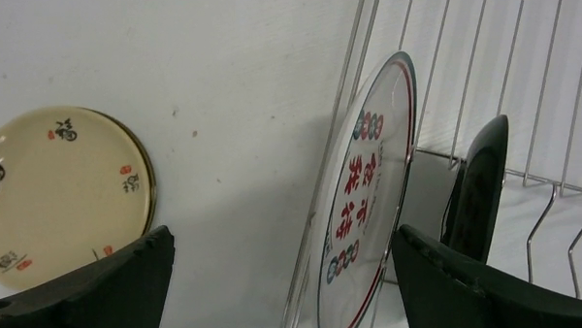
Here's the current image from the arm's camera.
Q: For the longest reach from an image edge to the tan plate at (x=59, y=197), should the arm enter from the right or left edge?
A: right
Q: Does the right half of the photo contain more or less of the tan plate at (x=59, y=197) than the left half?
A: less
